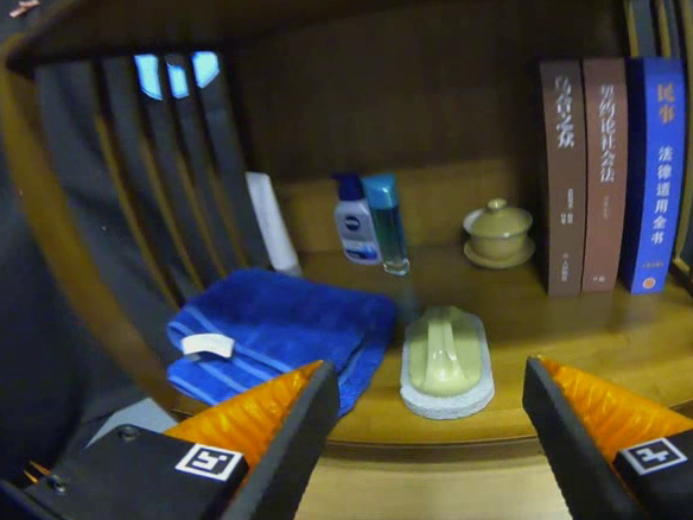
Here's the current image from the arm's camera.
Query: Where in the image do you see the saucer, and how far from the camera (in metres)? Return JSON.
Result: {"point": [498, 264], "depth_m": 0.427}
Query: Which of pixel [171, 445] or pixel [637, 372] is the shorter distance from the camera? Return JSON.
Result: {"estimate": "pixel [171, 445]"}
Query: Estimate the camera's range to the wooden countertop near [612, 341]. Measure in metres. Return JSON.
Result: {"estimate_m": 0.281}
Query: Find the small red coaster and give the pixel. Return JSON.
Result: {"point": null}
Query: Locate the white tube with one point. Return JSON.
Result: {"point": [272, 223]}
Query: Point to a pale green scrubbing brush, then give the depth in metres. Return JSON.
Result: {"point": [444, 361], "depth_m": 0.271}
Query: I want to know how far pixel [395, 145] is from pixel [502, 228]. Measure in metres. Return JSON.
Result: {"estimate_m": 0.185}
